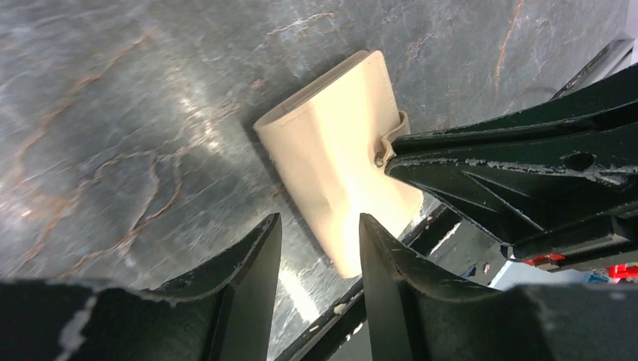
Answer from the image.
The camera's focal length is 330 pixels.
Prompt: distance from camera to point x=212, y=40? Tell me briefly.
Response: Looks like 12.6 cm.

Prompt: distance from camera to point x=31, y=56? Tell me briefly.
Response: Looks like 9.7 cm.

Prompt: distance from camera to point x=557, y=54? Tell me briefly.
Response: Looks like 32.6 cm.

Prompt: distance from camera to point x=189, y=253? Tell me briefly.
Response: Looks like 14.1 cm.

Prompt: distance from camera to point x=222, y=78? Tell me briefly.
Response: Looks like 13.2 cm.

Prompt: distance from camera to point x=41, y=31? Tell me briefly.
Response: Looks like 9.7 cm.

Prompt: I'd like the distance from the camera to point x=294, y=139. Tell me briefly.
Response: It's roughly 14.3 cm from the lens.

